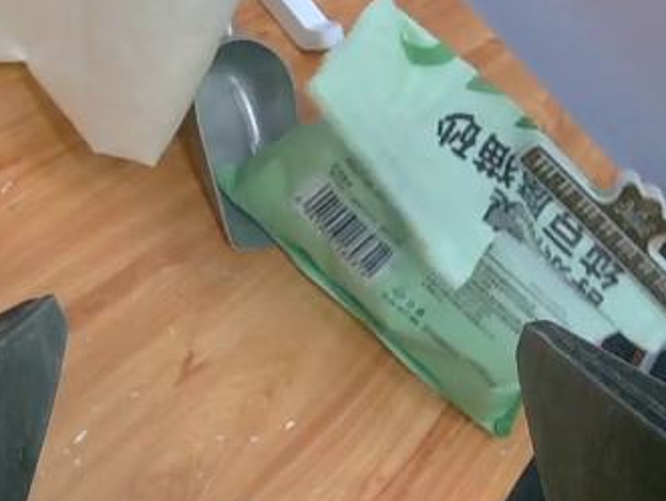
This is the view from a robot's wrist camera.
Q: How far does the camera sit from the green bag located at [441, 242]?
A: About 44.8 cm.
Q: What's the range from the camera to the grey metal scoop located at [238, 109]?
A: About 54.5 cm.
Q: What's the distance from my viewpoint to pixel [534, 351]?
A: About 14.0 cm.
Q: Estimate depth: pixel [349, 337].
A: About 52.9 cm.
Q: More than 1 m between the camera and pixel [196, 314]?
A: No.
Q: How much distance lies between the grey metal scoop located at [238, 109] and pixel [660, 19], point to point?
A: About 46.4 cm.
